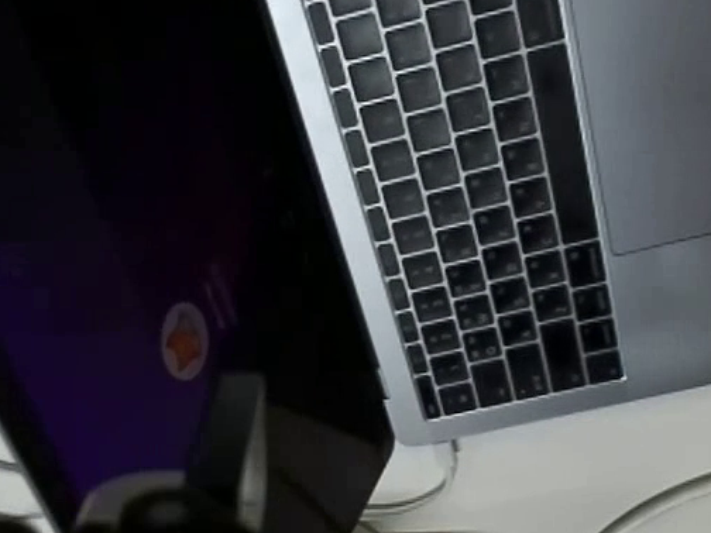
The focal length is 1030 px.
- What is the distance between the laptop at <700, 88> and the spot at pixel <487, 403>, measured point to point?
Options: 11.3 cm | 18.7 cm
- 18.7 cm
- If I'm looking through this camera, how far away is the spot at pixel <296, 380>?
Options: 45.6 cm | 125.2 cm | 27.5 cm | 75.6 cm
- 45.6 cm
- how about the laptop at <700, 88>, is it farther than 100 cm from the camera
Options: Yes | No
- No
